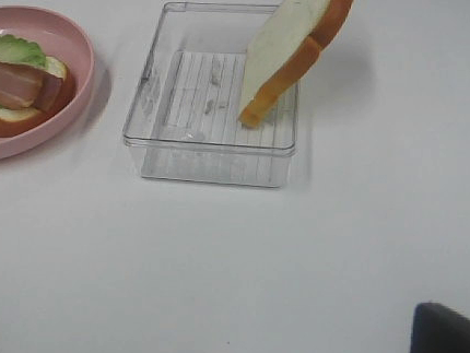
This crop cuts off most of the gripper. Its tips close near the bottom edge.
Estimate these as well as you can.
**Question:** Which of the two, the bread slice at 307,20 or the bacon at 9,84, is closer to the fingers of the gripper?
**Answer:** the bread slice

